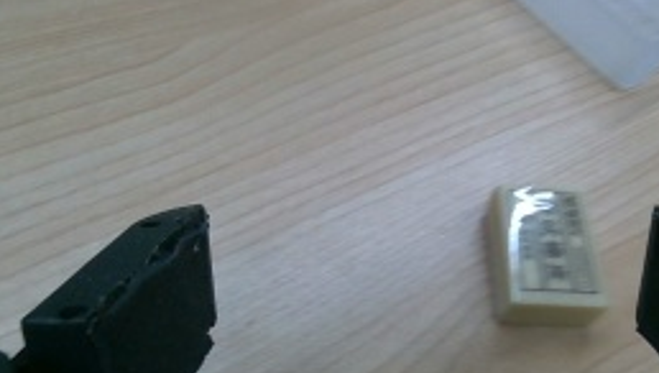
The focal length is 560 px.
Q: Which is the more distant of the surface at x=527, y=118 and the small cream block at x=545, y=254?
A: surface at x=527, y=118
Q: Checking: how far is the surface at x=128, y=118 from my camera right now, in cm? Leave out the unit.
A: 16.2
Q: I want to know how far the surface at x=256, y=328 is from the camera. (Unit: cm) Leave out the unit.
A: 12.7
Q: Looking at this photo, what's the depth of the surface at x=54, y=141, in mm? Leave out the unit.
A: 157
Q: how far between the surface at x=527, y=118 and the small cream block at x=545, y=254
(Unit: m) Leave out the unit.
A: 0.054
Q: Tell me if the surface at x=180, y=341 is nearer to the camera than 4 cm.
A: Nope.
